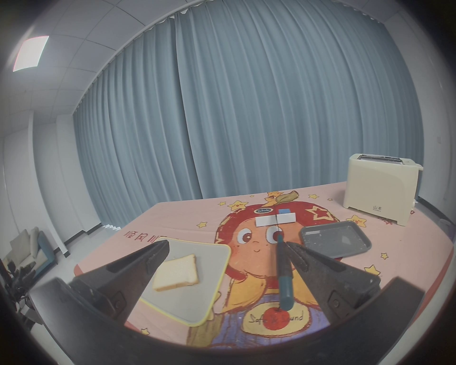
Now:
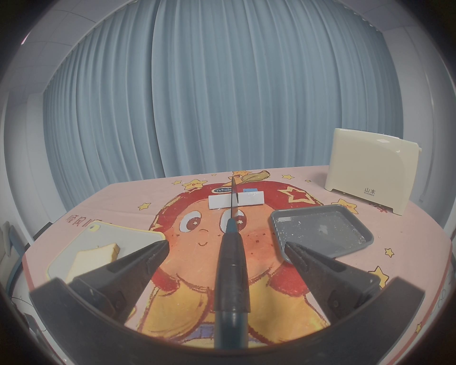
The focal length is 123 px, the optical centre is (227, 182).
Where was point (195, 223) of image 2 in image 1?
[248, 237]
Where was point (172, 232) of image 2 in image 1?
[233, 244]
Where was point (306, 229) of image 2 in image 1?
[324, 239]
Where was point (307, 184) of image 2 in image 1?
[329, 203]
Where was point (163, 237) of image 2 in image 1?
[229, 248]
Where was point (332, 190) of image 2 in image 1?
[348, 208]
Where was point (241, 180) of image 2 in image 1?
[275, 201]
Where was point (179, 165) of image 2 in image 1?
[214, 183]
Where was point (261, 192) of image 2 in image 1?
[293, 213]
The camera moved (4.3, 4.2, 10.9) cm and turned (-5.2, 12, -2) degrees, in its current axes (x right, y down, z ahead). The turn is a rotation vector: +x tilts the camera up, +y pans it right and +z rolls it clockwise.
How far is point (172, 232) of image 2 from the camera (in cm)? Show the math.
Match in image 1: (233, 244)
Lens distortion: too large to triangulate
Depth ≈ 19.7 cm
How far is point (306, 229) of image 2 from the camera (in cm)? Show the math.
Match in image 1: (324, 239)
Lens distortion: too large to triangulate
Depth ≈ 16.7 cm
